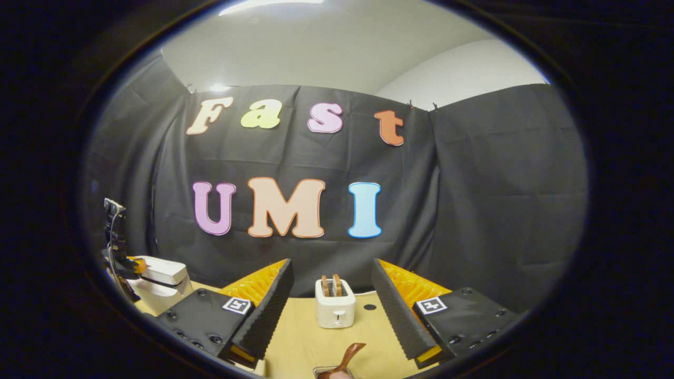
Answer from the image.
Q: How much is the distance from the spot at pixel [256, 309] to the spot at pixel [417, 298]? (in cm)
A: Around 9.7 cm
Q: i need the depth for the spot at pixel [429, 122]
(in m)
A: Around 1.020 m
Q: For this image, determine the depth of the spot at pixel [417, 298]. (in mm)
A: Around 78 mm
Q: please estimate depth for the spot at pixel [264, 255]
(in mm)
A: Around 715 mm
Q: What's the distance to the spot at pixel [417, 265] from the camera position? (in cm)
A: Around 81.6 cm
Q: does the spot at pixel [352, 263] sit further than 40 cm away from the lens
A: Yes
